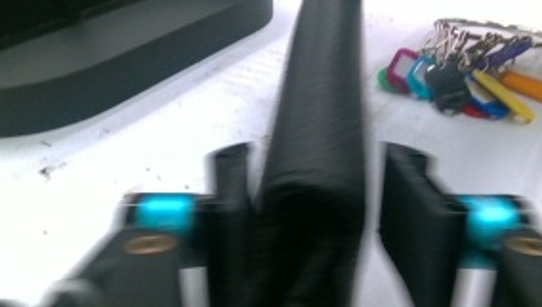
Camera-to-point at 37,210 range?
7.5 inches
Depth estimate for the point at 338,86, please.
4.1 inches
camera to the point at 214,115 distance pls
10.0 inches
How far away does the point at 231,254 sit from the point where this was shot?
3.3 inches
Find the distance between the point at 424,81 and the point at 214,115.
5.3 inches
Can you tell how far the point at 62,92 is from the camera?
9.2 inches
Compute the depth of the point at 466,10 in camera coordinates.
15.6 inches
